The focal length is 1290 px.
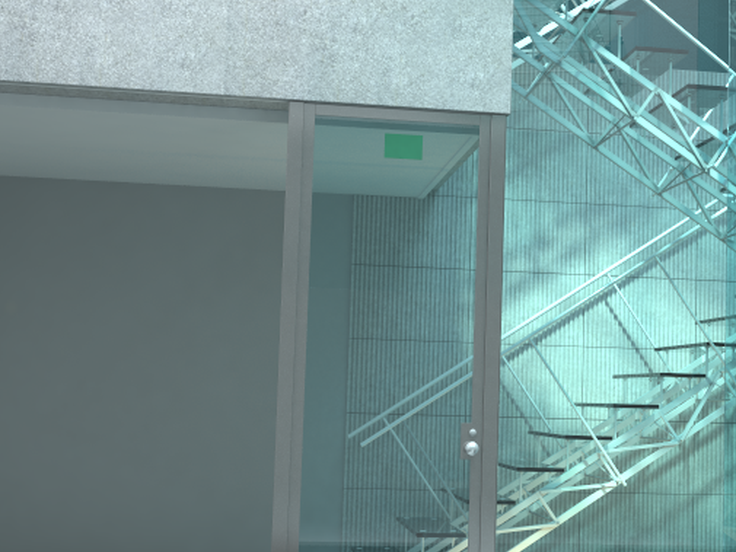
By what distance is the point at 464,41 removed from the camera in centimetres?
517

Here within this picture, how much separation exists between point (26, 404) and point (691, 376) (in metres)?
3.52

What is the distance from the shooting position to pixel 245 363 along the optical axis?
697 cm

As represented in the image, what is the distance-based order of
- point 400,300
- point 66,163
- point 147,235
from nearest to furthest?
point 400,300 → point 66,163 → point 147,235

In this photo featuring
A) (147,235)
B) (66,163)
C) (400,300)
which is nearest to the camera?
(400,300)

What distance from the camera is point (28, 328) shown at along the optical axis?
6889 mm

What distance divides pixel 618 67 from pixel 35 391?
3505mm

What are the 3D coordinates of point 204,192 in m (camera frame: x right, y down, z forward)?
(-0.87, -0.45, 7.04)

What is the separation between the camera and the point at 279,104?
517 cm

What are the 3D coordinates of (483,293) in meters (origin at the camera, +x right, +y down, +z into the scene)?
(0.46, 0.07, 5.12)

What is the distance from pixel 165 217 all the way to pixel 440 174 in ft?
7.58

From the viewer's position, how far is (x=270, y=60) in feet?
16.7

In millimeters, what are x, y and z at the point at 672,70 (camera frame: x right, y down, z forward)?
(1258, -850, 5274)

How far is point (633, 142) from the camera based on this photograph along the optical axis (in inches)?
206

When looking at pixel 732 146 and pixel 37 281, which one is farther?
pixel 37 281

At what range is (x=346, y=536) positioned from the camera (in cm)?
498

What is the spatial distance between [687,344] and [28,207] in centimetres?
360

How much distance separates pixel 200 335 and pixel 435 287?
2.21 m

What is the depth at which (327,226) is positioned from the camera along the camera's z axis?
16.7 ft

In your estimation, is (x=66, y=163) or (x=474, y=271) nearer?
(x=474, y=271)

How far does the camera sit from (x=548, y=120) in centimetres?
520

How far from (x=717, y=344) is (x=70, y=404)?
3440 mm

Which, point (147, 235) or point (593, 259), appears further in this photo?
point (147, 235)
